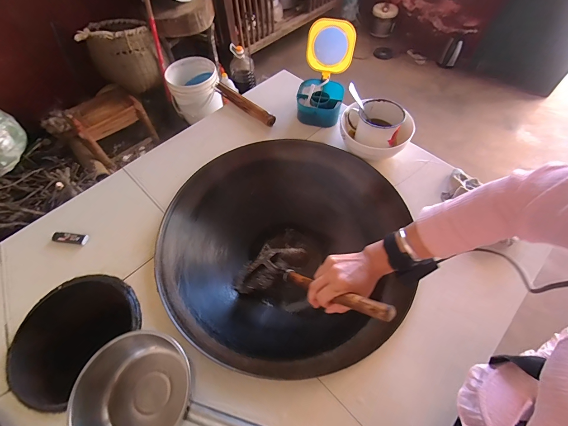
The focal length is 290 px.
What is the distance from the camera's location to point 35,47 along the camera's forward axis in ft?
5.847

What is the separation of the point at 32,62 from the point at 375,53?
251.3 cm

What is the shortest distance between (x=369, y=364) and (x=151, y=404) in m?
0.382

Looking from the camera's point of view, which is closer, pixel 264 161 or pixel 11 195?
pixel 264 161

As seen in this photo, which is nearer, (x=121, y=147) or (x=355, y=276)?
(x=355, y=276)

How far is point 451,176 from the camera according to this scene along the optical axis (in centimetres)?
71.8

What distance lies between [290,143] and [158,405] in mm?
651

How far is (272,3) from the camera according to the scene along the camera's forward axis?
2.320 meters

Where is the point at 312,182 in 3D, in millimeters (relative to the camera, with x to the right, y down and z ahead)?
(81, -86, 825)

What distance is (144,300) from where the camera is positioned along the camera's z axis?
57.9 cm

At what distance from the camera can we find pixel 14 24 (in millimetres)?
1678

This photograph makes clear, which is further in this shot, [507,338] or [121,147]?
[121,147]

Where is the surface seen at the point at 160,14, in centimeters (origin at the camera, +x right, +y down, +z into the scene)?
(-73.1, -117.4, 169.9)

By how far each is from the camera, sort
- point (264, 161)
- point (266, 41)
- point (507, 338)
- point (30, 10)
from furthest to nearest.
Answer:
point (266, 41)
point (30, 10)
point (264, 161)
point (507, 338)

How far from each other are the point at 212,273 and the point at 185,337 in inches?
6.95

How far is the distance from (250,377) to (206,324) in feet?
0.470

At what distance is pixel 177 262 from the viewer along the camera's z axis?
0.639m

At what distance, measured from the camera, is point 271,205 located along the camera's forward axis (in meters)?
0.839

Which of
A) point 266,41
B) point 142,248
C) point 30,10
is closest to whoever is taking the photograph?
point 142,248

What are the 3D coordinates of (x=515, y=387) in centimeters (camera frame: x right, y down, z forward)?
(30.4, 22.9, 37.8)

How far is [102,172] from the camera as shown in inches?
67.35

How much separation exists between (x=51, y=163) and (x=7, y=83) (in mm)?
702

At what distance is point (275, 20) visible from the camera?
2.410 metres
